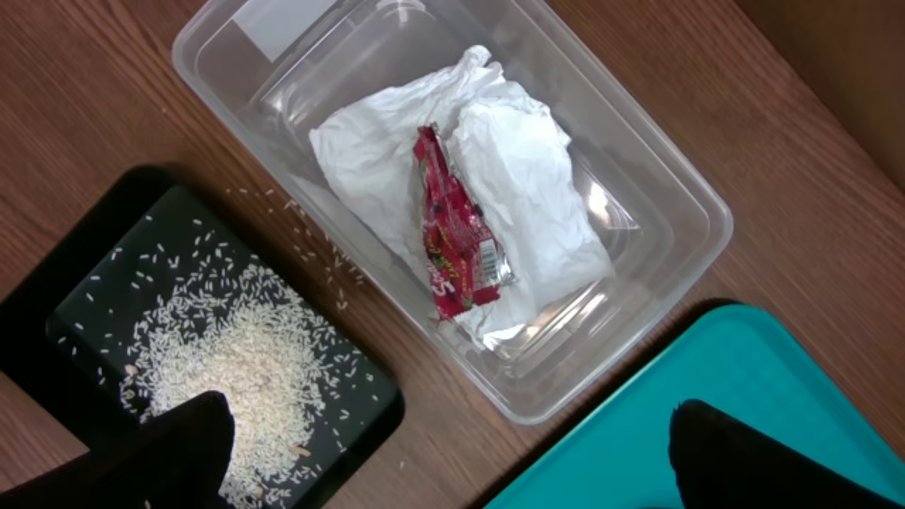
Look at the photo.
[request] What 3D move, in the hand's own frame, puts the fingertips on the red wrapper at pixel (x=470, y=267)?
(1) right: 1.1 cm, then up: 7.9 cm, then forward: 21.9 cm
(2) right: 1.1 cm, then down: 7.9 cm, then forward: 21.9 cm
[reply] 2
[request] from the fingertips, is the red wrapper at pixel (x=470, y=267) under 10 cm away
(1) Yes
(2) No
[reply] 2
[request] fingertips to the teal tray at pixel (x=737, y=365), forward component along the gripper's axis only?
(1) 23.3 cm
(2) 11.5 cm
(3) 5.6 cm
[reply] 1
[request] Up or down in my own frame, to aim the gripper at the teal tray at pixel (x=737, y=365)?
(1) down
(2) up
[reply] 1
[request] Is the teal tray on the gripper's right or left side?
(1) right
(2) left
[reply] 1
